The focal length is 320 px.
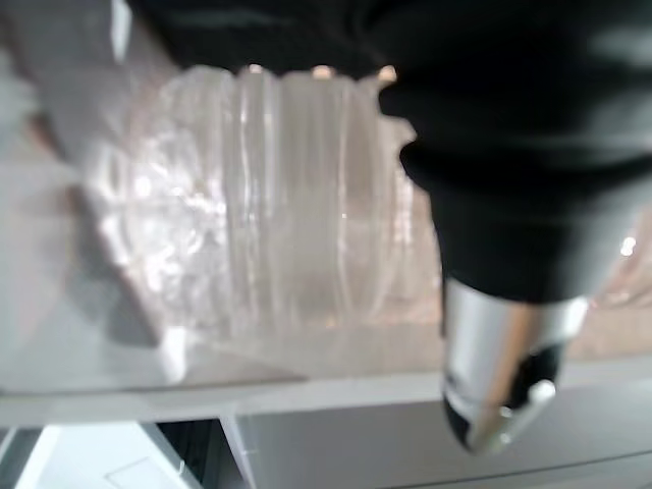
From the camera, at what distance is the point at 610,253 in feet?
0.190

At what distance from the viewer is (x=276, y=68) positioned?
9.6cm

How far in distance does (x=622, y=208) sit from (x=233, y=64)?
0.338 feet

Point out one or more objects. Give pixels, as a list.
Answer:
- bottle (266, 204)

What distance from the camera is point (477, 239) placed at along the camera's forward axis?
0.061 meters

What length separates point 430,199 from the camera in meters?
0.065

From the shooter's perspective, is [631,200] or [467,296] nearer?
[631,200]

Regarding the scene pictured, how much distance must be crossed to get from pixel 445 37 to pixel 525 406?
0.086 meters

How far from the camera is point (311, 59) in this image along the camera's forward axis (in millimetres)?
88

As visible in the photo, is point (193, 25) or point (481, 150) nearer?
point (481, 150)

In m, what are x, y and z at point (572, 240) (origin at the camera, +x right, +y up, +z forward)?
(0.041, 0.004, 0.055)

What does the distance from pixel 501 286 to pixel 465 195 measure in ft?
0.071

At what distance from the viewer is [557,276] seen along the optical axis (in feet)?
0.199

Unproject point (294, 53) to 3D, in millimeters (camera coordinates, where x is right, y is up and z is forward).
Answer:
(-10, 57, 87)

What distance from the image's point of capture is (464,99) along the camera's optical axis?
2.00 inches

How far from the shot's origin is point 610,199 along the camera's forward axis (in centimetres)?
4.8

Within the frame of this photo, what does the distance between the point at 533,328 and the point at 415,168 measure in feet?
0.140
